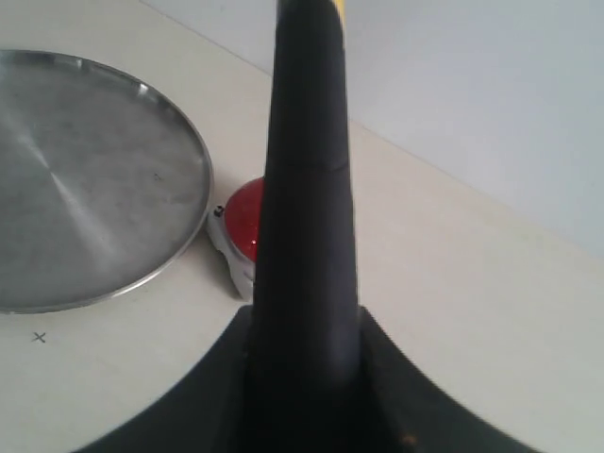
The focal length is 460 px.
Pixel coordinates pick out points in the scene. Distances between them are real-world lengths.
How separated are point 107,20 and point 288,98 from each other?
1.687 feet

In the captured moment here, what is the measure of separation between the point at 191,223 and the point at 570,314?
1.332ft

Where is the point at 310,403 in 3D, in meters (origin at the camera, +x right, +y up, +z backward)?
(0.002, -0.031, -0.075)

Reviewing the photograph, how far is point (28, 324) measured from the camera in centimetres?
31.2

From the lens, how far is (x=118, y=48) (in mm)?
509

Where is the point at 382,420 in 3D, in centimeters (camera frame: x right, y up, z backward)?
(1.2, -3.0, -6.7)

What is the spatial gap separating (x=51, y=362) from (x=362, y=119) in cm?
41.2

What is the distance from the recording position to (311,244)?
3.42 inches

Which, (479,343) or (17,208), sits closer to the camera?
(17,208)

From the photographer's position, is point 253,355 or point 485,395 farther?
point 485,395

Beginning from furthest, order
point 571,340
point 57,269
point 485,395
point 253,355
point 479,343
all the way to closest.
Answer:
1. point 571,340
2. point 479,343
3. point 485,395
4. point 57,269
5. point 253,355

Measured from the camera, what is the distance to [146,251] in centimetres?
36.9

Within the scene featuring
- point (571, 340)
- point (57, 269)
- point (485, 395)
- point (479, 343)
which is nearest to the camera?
point (57, 269)

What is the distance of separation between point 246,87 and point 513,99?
29.3 centimetres

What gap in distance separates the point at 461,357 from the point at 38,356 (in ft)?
1.093

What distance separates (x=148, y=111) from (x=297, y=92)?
1.269ft

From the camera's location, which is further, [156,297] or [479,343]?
[479,343]

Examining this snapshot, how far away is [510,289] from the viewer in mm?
490

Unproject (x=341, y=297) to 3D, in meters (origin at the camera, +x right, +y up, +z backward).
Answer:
(0.007, -0.016, -0.085)

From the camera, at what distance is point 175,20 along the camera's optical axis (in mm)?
570

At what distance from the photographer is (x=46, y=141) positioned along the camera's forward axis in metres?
0.401

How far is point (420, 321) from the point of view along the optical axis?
424 mm

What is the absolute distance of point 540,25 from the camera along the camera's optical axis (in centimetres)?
42.6
